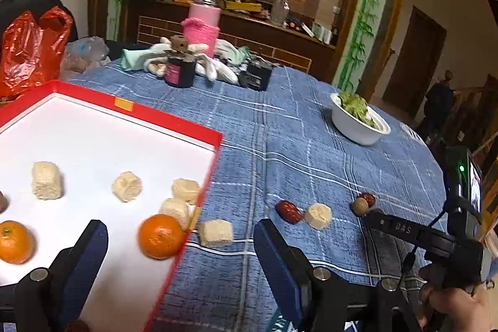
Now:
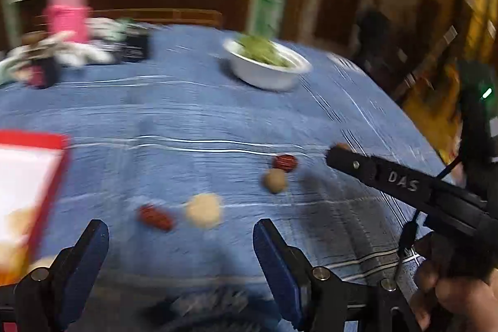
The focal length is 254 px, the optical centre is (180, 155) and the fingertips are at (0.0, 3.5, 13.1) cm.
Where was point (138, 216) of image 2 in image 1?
[276, 208]
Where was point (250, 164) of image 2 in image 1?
[344, 194]
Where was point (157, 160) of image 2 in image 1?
[283, 172]
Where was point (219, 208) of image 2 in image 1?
[328, 217]
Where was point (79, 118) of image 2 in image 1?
[219, 122]
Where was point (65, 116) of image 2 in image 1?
[206, 118]
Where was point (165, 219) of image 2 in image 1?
[295, 214]
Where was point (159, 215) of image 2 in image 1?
[293, 210]
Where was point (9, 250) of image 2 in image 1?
[186, 208]
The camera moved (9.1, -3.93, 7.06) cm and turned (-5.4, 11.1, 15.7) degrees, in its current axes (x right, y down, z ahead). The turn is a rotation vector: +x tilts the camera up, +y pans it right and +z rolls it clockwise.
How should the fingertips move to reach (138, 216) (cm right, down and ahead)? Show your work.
Same point in image 1: (276, 208)
Lens distortion: too large to triangulate
Depth by eye: about 19.0 cm
Right of the camera = (x - centre x) * depth / focal length = (138 - 180) * 19.0 / 254 = -3.1 cm
Down from the camera = (y - centre y) * depth / focal length = (216 - 155) * 19.0 / 254 = 4.6 cm
From the fingertips = (right, down, depth) - fingertips = (-3.1, 4.6, 19.0) - (0.0, 3.5, 13.1) = (-3.1, 1.1, 5.9) cm
Between the fingers? no
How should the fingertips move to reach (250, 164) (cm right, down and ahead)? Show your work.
Same point in image 1: (344, 194)
Lens distortion: too large to triangulate
Depth by eye: about 25.6 cm
Right of the camera: about 7.3 cm
Down from the camera: about 0.9 cm
From the fingertips = (right, down, depth) - fingertips = (7.3, 0.9, 25.6) - (0.0, 3.5, 13.1) = (7.3, -2.6, 12.5) cm
Between the fingers? no
